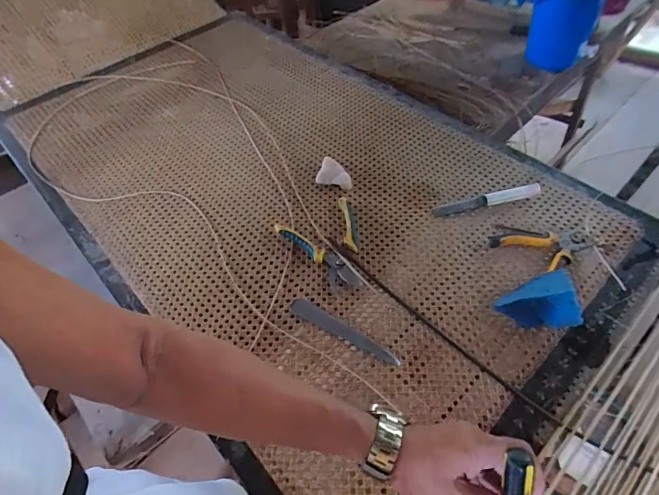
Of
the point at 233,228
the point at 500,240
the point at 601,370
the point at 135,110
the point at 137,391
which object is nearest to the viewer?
the point at 137,391

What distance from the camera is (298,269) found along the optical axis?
66.2 cm

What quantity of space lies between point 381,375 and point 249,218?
36.5 cm

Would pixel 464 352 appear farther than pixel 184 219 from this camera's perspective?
No

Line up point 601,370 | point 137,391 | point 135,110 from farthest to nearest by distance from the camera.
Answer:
point 135,110 > point 601,370 > point 137,391

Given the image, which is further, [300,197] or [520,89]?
[520,89]

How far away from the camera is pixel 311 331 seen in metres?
0.599

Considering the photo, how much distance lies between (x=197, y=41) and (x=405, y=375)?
1.029 metres

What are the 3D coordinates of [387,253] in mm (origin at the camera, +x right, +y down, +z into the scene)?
(98, 9, 674)

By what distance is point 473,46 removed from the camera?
1.176 meters

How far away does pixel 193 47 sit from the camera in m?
1.114

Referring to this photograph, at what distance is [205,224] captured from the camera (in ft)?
2.411

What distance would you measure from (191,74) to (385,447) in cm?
105.8

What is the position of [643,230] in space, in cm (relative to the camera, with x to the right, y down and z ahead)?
(52.2, -2.8, 67.1)

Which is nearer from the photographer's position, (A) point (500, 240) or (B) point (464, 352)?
(B) point (464, 352)

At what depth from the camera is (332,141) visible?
853mm

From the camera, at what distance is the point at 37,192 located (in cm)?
83.4

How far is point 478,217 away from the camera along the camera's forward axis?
700mm

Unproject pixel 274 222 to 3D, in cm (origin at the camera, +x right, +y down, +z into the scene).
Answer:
(-10.0, -4.5, 73.0)

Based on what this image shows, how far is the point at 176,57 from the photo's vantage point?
109.7 centimetres

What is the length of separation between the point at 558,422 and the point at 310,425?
34.3cm

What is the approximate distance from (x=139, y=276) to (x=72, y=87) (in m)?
0.681

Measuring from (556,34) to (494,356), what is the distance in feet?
3.498
